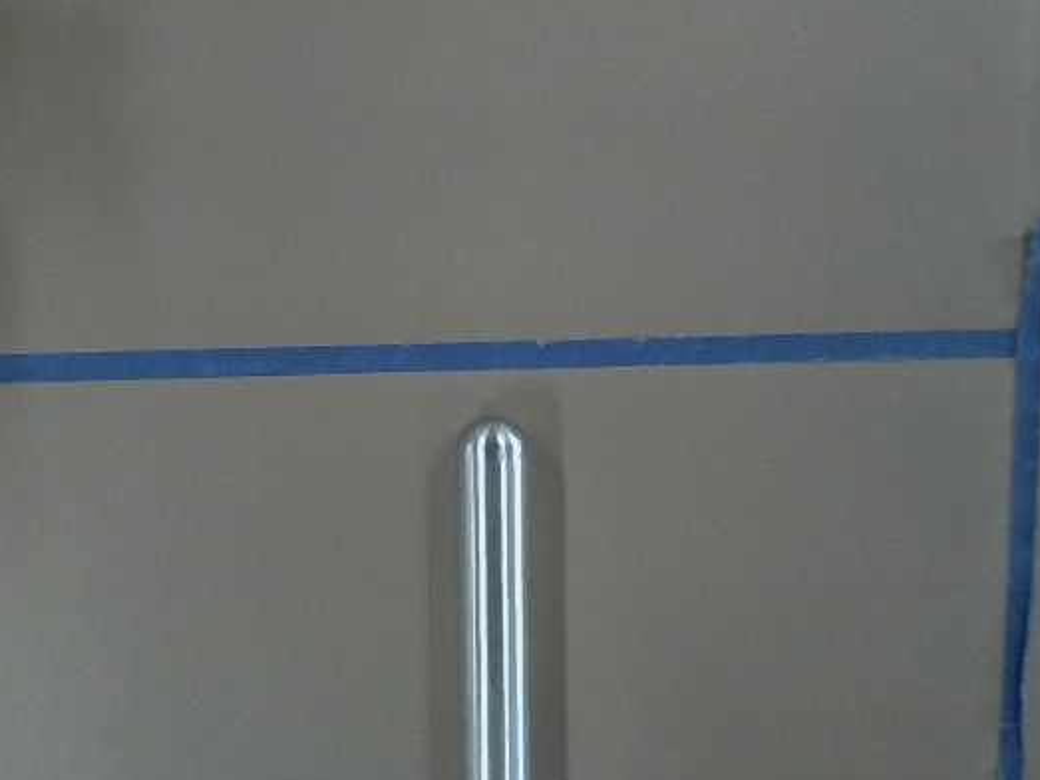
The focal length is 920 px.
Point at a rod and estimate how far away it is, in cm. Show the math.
Position in the image: (494, 450)
Opposite edges: (464, 668), (528, 668)
Span in pixels = 528 - 464 = 64 px
Actual span ~ 2.2 cm
Distance from the camera = focal length * actual span / span in pixels = 920 * 2.2 / 64 = 31.6 cm
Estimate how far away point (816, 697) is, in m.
0.332
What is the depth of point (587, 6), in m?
0.297
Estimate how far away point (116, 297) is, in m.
0.312
